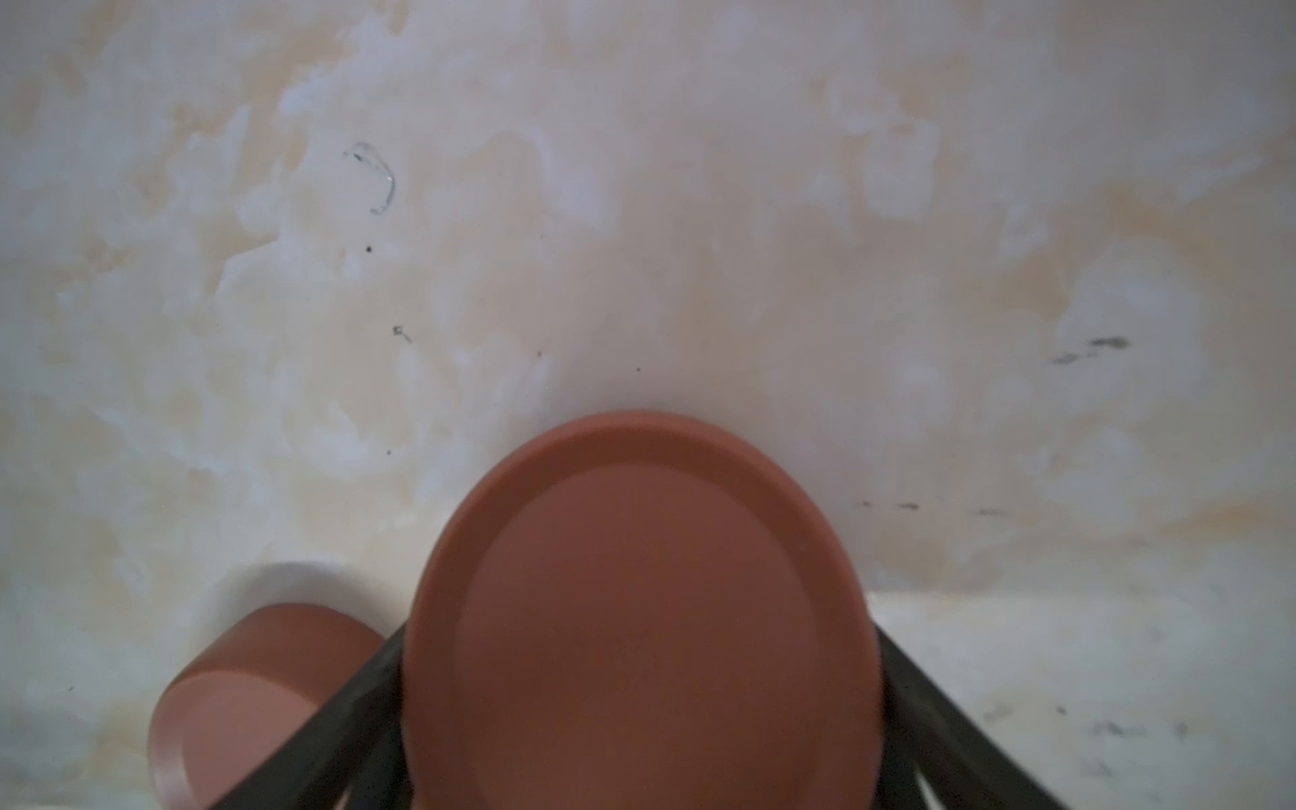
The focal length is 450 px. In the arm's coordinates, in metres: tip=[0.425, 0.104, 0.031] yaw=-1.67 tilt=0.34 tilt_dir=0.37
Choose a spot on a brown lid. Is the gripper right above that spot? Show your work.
Brown lid: at (258, 682)
Going straight down, the gripper lands at: (636, 646)
Gap right in the picture ≈ -0.097 m
Gap up in the picture ≈ -0.023 m
Picture right, in the arm's axes = (cos(yaw), sin(yaw)) = (cos(-1.67), sin(-1.67)) = (-0.099, -0.995)
Picture up, in the arm's axes = (-sin(yaw), cos(yaw)) = (0.995, -0.099)
Move = gap right · picture right + gap up · picture up = -0.097 · (-0.099, -0.995) + (-0.023) · (0.995, -0.099) = (-0.013, 0.099) m
New position = tip + move = (0.425, 0.104) + (-0.013, 0.099) = (0.412, 0.203) m
Distance to move = √((-0.013)² + 0.099²) = 0.100 m
Lined up (within 0.02 m)? 0.100 ≥ 0.02, so no
